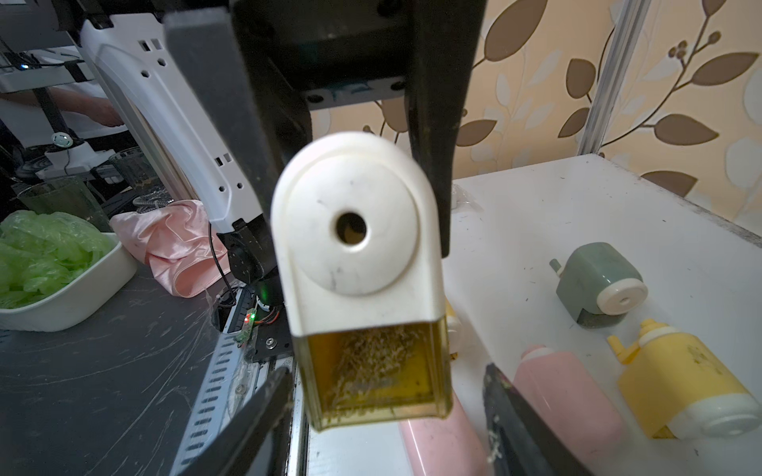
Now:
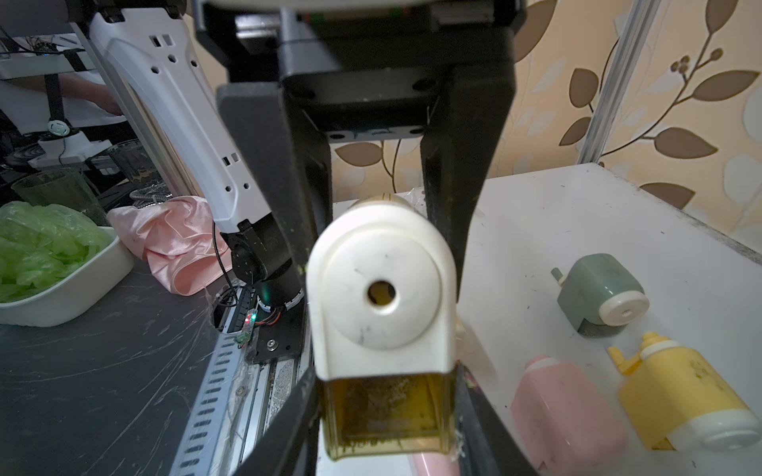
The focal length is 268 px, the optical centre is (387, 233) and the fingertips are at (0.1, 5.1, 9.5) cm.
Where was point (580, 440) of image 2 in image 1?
[576, 427]
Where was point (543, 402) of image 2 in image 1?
[538, 390]
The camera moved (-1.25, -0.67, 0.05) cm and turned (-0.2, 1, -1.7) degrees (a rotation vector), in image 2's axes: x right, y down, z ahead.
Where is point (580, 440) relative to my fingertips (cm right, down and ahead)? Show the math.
In image 1: (576, 427)
Lens distortion: small
Corrected for the turn = (576, 427) rotated by (0.2, -1, 1.7) degrees = (563, 429)
Parallax in x = 563 - 580 = -17 px
Pixels from centre = 563 - 387 = 176 px
Depth = (focal length * move right - pixels from centre * move ahead) / parallax = (268 * (-1.25) - 176 * 0.05) / (-17) = (-335 - 8.8) / (-17) = -343.8 / (-17) = 20.2 cm
Right of the camera ~ 14.6 cm
Down from the camera ~ 14.7 cm
From the fingertips = (right, down, depth) - fingertips = (14.6, 14.7, 20.2) - (0.1, 5.1, 9.5) = (14.5, 9.6, 10.7) cm
Would the fingertips close on that exact spot? no
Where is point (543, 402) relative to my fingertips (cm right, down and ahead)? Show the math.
In image 1: (538, 390)
Lens distortion: small
Corrected for the turn = (538, 390) rotated by (0.2, -1, 1.7) degrees = (527, 392)
Parallax in x = 527 - 543 = -16 px
Pixels from centre = 527 - 387 = 140 px
Depth = (focal length * move right - pixels from centre * move ahead) / parallax = (268 * (-1.25) - 140 * 0.05) / (-16) = (-335 - 7) / (-16) = -342 / (-16) = 21.4 cm
Right of the camera ~ 12.5 cm
Down from the camera ~ 12.7 cm
From the fingertips = (right, down, depth) - fingertips = (12.5, 12.7, 21.4) - (0.1, 5.1, 9.5) = (12.4, 7.6, 11.9) cm
Would the fingertips close on that exact spot? no
